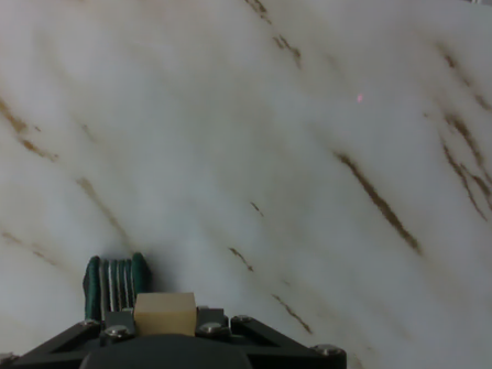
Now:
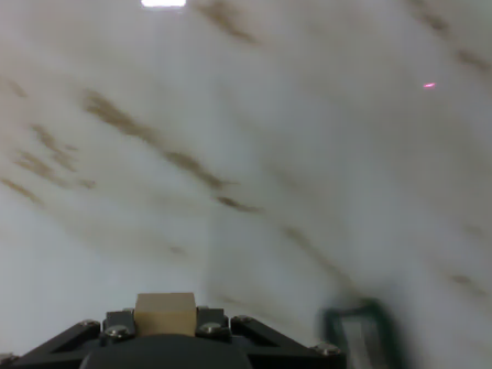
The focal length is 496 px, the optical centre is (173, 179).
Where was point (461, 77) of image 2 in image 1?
[267, 61]
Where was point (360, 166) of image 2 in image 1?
[159, 131]
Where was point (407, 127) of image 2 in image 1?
[209, 100]
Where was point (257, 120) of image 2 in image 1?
[67, 71]
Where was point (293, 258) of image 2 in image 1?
[83, 208]
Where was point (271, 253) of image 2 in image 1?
[62, 200]
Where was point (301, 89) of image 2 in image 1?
[113, 49]
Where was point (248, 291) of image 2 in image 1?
[35, 233]
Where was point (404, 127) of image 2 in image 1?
[206, 100]
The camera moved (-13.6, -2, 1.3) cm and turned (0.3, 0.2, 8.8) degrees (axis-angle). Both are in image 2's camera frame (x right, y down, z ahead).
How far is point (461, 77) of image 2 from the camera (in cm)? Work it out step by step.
In image 1: (267, 61)
Lens distortion: small
With the camera's turn undone = (267, 61) rotated by (-0.3, -0.2, -8.8) degrees = (246, 51)
Disparity in x = 246 - 461 = -215 px
Pixels from centre = 246 - 173 = 73 px
Depth = (focal length · move right - pixels from centre · move ahead) / disparity = (496 · (-13.6) - 73 · 1.3) / (-215) = (-6745.6 - 94.9) / (-215) = -6840.5 / (-215) = 31.8 cm
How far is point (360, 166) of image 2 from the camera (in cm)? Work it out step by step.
In image 1: (159, 131)
Lens distortion: small
With the camera's turn undone = (159, 131) rotated by (-0.3, -0.2, -8.8) degrees = (150, 136)
Disparity in x = 150 - 360 = -210 px
Pixels from centre = 150 - 173 = -23 px
Depth = (focal length · move right - pixels from centre · move ahead) / disparity = (496 · (-13.6) - (-23) · 1.3) / (-210) = (-6745.6 - (-29.9)) / (-210) = -6715.7 / (-210) = 32.0 cm
